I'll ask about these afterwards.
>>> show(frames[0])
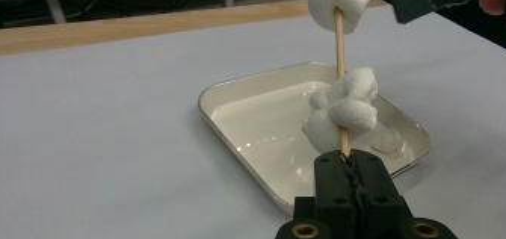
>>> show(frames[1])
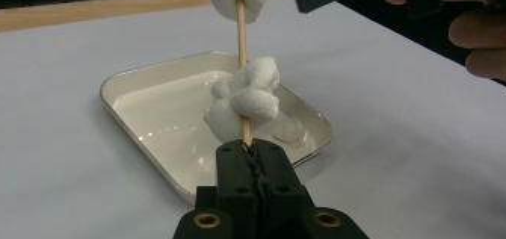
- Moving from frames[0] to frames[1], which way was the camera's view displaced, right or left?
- Right.
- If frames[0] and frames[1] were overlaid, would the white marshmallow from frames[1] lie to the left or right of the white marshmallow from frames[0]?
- Left.
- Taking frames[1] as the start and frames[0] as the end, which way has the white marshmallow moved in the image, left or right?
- Right.
